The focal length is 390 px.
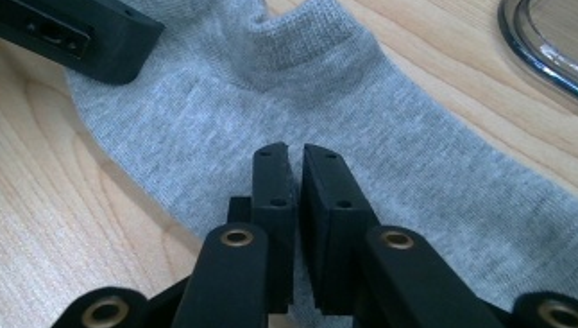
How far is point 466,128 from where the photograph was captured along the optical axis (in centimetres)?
10.3

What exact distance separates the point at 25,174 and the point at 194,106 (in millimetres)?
58

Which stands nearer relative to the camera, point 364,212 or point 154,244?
point 364,212

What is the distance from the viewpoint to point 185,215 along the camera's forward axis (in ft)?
0.322

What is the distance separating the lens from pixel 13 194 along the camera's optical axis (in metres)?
0.110

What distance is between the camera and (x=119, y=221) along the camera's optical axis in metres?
0.109

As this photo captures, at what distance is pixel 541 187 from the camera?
0.097 meters

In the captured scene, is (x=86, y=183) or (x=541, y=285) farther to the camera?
(x=86, y=183)

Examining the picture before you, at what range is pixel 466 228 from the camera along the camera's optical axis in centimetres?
9.6

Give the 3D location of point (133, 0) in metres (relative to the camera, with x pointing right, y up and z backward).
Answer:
(-0.042, 0.044, -0.101)

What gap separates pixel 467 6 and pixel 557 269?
106 millimetres

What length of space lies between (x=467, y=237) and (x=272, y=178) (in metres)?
0.050

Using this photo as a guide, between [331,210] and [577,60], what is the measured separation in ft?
0.416

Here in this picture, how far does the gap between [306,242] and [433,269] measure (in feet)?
0.101

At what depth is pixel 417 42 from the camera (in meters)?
0.145

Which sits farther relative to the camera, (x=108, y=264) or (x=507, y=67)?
(x=507, y=67)

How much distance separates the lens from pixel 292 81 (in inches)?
4.07

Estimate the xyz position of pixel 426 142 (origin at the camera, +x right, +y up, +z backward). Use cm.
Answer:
(3.5, 0.6, -10.3)

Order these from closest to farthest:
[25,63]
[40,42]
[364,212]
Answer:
[364,212] → [40,42] → [25,63]

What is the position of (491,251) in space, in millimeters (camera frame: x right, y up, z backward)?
(47, -21, -94)

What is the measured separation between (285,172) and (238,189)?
19 mm

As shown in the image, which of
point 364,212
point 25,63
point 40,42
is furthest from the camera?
point 25,63

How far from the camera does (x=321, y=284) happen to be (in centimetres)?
7.4
